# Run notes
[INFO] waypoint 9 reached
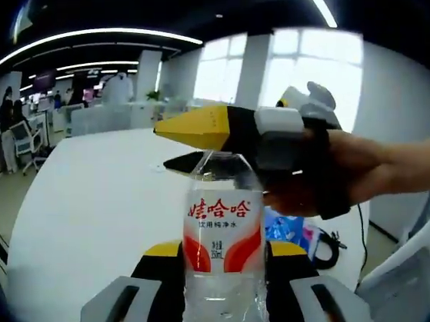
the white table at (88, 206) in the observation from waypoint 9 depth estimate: 27 cm.
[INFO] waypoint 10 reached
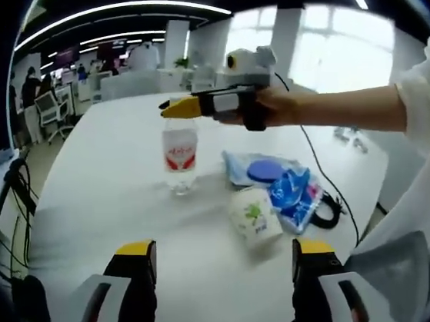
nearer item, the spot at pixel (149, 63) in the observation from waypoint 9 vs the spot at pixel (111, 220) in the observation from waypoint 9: The spot at pixel (111, 220) in the observation from waypoint 9.
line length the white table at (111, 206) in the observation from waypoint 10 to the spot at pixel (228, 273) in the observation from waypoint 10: 23 cm.
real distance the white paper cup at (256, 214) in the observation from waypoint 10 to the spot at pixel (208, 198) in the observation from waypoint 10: 11 cm.
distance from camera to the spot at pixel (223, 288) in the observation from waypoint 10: 17 cm.
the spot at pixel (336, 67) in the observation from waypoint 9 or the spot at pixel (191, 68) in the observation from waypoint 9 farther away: The spot at pixel (191, 68) in the observation from waypoint 9.
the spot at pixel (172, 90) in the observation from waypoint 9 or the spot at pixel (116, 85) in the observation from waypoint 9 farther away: The spot at pixel (172, 90) in the observation from waypoint 9.
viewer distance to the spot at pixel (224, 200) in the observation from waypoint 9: 9 cm.
